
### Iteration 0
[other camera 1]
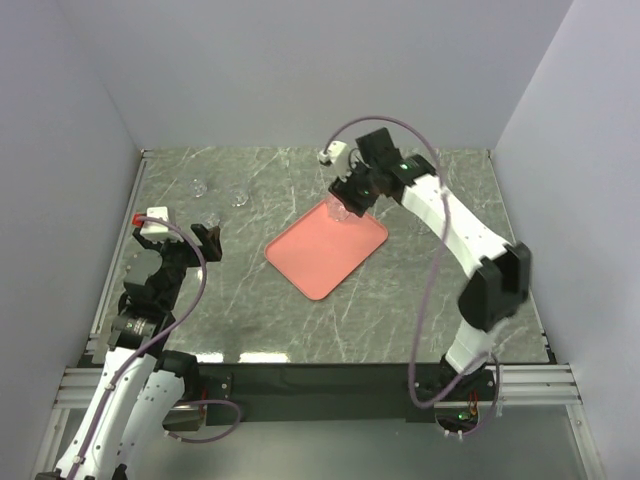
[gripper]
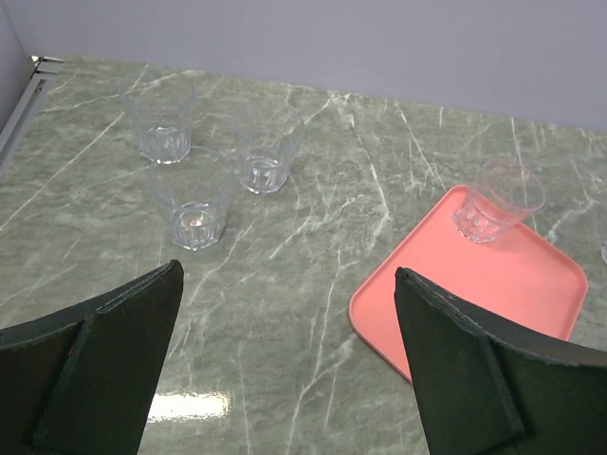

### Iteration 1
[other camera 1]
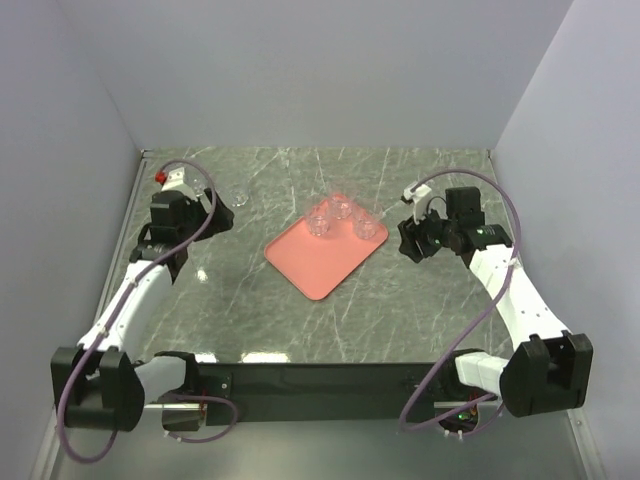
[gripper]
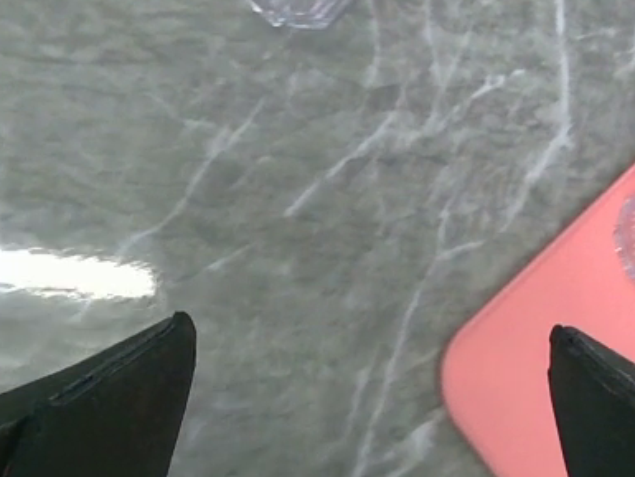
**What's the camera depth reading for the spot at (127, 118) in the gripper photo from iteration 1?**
12 inches

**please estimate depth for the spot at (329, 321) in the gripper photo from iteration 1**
12 inches

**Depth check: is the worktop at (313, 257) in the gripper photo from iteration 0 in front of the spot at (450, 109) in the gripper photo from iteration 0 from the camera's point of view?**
yes

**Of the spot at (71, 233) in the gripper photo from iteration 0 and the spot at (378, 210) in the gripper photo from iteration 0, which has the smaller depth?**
the spot at (71, 233) in the gripper photo from iteration 0

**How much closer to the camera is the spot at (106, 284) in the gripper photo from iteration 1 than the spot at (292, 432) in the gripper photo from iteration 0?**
2 inches

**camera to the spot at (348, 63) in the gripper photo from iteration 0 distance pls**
24 inches

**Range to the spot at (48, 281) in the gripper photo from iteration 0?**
14 inches

